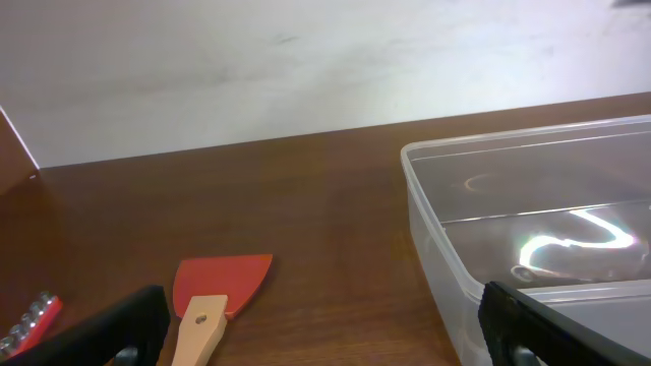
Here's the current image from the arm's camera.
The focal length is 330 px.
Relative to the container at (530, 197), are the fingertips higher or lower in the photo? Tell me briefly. In the photo, the fingertips appear lower than the container at (530, 197).
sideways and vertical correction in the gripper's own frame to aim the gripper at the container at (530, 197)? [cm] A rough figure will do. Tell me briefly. Shift 22 cm right and 10 cm down.
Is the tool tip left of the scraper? no
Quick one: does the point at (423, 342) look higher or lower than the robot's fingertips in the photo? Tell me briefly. The point at (423, 342) is lower in the photo.
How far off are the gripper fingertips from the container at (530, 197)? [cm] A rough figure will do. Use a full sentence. The gap from the gripper tips to the container is around 34 cm.
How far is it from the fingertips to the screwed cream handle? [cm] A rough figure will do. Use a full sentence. The straight-line distance between the gripper tips and the screwed cream handle is 22 cm.
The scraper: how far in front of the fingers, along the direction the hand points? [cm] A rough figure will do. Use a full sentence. Moving straight along its axis, the tool tip reaches the level of the scraper after 17 cm.
